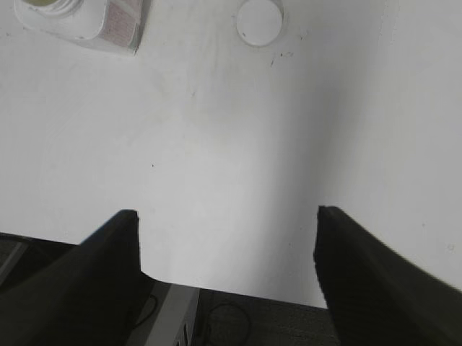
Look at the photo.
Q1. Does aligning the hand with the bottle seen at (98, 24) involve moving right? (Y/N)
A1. N

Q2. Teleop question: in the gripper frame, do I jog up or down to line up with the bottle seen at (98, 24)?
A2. up

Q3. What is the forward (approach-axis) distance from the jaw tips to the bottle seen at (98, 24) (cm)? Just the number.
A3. 14.0

